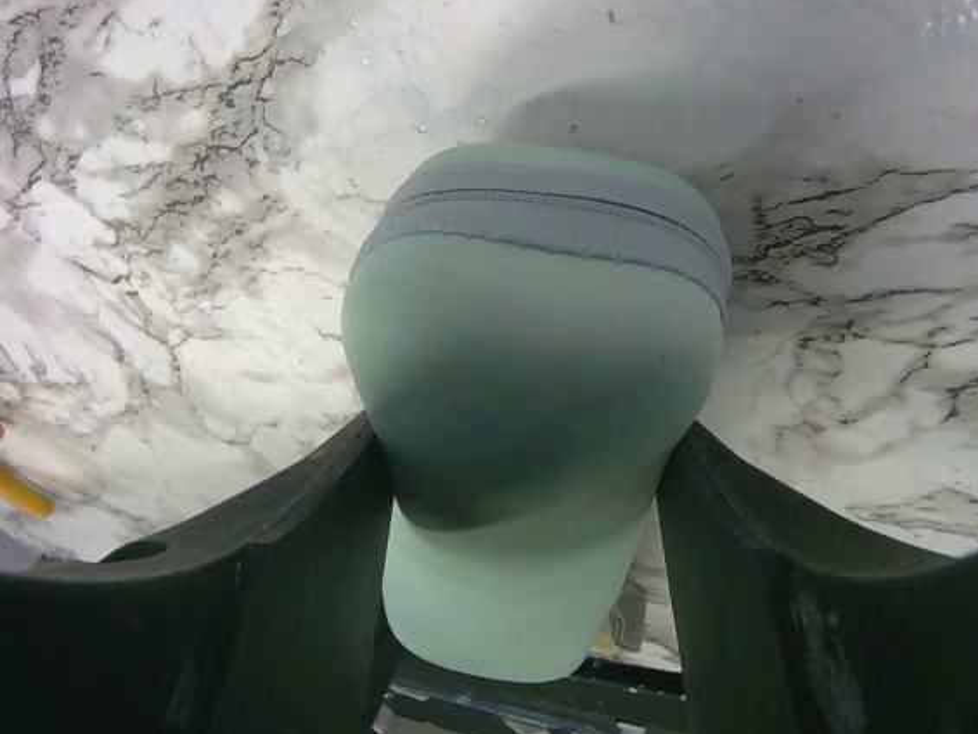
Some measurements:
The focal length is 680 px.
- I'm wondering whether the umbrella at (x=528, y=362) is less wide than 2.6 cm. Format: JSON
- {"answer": false}
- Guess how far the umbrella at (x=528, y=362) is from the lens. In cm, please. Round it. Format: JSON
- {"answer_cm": 11}
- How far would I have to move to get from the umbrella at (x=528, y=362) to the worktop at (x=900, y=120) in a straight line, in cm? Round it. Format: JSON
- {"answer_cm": 8}
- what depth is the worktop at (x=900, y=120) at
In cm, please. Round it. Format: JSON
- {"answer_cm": 11}
